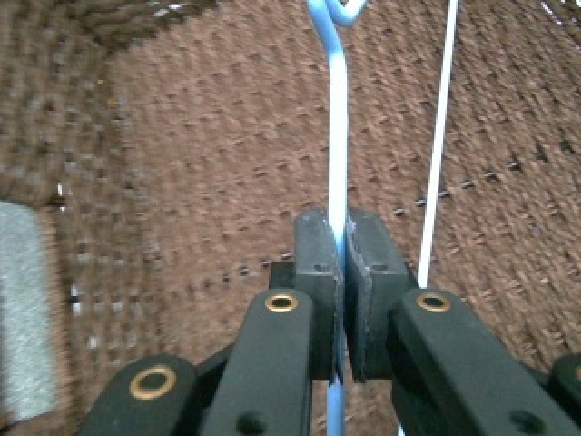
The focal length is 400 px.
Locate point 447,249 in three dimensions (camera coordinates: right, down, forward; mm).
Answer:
(75, 15, 187)

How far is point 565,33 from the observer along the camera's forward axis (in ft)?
0.650

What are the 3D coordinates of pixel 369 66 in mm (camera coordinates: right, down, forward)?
(45, -86, 222)

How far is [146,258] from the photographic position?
0.220 m

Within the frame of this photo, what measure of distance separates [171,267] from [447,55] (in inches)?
7.43

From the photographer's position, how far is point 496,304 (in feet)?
0.576

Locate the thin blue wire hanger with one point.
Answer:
(338,137)

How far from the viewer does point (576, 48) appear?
7.69 inches

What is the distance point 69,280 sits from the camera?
16.5 centimetres

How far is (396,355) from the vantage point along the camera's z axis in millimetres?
75

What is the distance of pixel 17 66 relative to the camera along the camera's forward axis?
17.8 centimetres

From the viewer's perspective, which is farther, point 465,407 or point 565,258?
point 565,258

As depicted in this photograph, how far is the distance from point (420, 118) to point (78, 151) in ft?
0.580

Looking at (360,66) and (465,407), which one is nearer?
(465,407)

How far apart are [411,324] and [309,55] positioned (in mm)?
202

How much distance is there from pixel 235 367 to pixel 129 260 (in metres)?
0.168

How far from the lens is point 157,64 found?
0.259 metres
